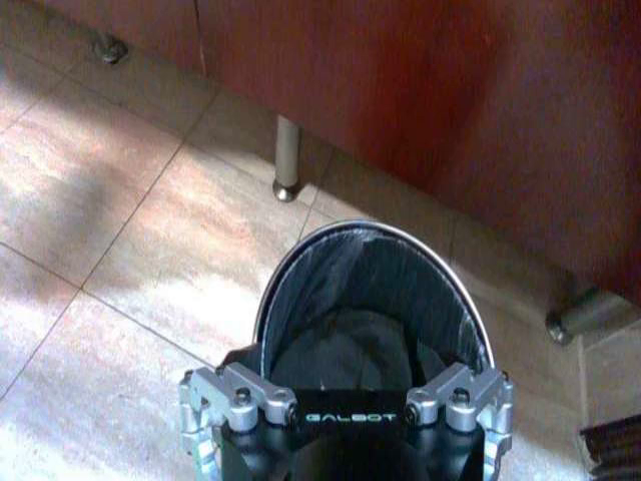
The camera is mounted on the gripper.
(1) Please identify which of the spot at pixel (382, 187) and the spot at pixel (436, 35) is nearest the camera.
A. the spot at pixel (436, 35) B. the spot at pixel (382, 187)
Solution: A
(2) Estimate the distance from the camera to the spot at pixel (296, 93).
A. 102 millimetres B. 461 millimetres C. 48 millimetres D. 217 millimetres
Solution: B
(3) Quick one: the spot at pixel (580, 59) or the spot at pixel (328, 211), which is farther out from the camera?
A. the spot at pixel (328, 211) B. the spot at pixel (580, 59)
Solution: A
